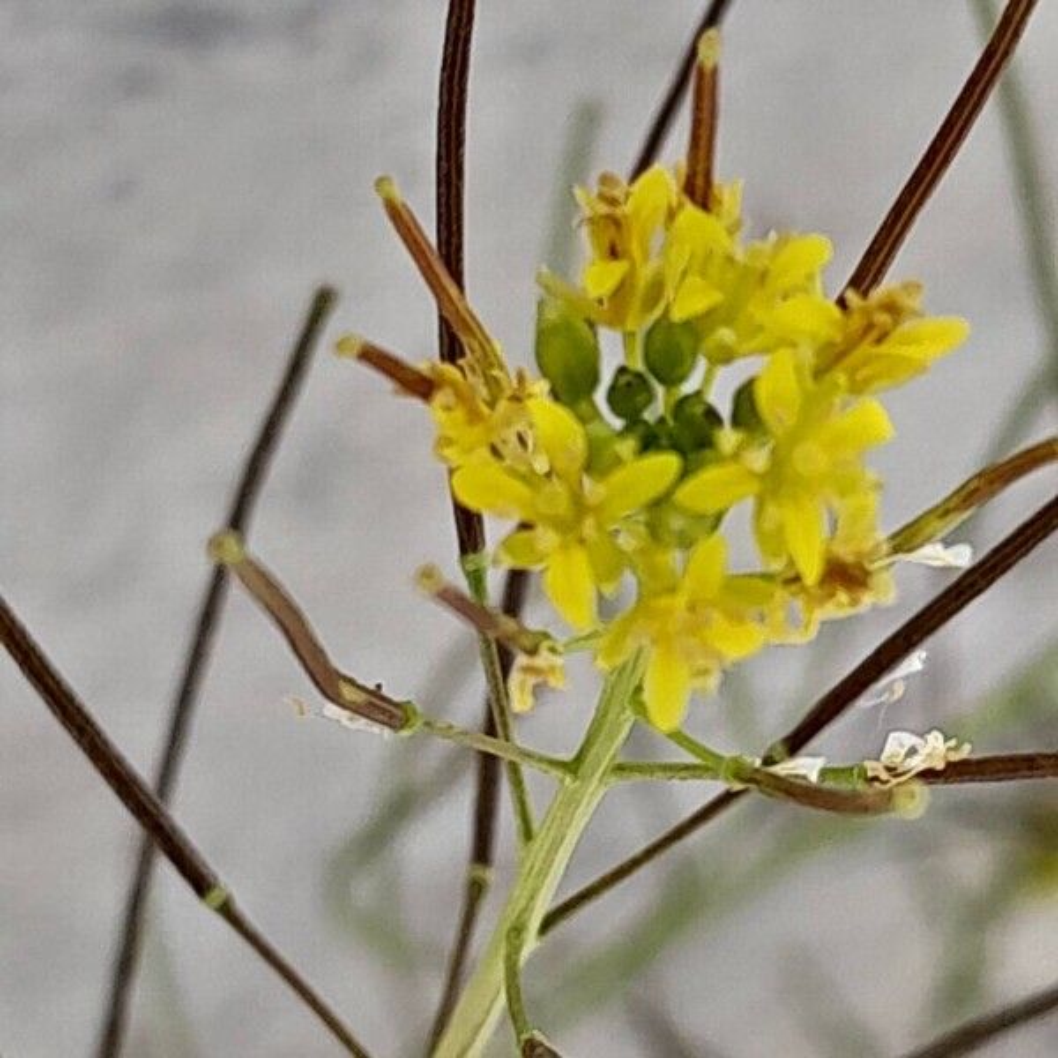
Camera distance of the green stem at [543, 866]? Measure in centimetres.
6.6 cm

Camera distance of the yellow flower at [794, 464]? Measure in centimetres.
5.8 cm

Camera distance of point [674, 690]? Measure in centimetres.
5.9 cm

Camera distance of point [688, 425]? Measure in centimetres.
6.0 cm

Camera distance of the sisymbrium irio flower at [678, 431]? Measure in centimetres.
6.0 cm

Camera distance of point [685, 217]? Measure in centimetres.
6.0 cm

